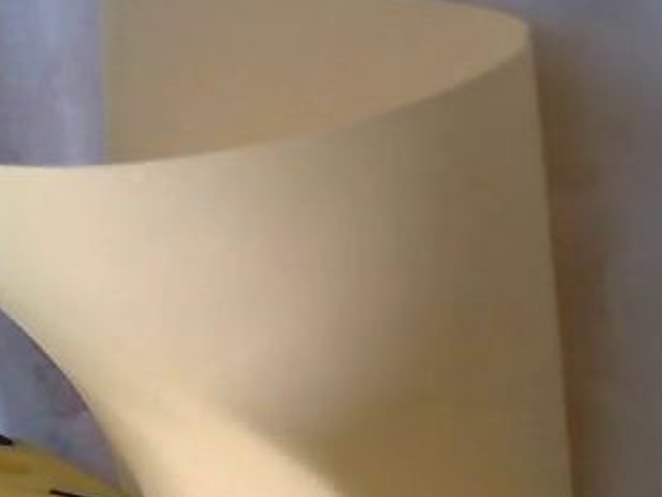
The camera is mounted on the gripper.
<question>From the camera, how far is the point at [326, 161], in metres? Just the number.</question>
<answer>0.077</answer>
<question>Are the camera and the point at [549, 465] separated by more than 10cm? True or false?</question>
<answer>False</answer>
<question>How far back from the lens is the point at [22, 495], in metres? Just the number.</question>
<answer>0.142</answer>
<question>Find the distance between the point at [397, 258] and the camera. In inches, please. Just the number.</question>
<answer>3.0</answer>
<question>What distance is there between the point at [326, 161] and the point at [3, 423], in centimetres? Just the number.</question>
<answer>16.8</answer>
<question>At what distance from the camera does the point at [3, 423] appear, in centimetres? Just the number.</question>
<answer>21.4</answer>
